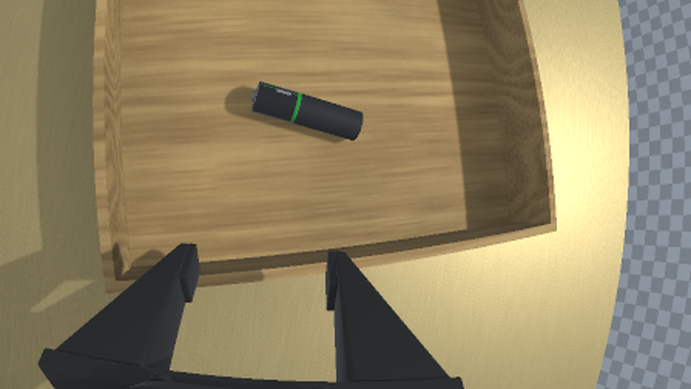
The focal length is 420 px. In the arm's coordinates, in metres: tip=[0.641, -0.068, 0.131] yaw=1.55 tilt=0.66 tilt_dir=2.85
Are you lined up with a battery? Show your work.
Battery: pixel (307, 111)
Spot straight below the gripper: (246, 243)
Offset right in the image ≈ 0.024 m
Offset up in the image ≈ 0.061 m
Image right, in the arm's axes = (cos(yaw), sin(yaw)) = (cos(1.55), sin(1.55)) = (0.021, 1.000)
Image up, in the arm's axes = (-sin(yaw), cos(yaw)) = (-1.000, 0.021)
Move = offset right × image right + offset up × image up = 0.024 × (0.021, 1.000) + 0.061 × (-1.000, 0.021) = (-0.060, 0.025) m
Goal = tip + move = (0.641, -0.068) + (-0.060, 0.025) = (0.581, -0.043) m
Length of the move = √((-0.060)² + 0.025²) = 0.065 m
Lined up (within 0.02 m)? 0.065 ≥ 0.02, so no
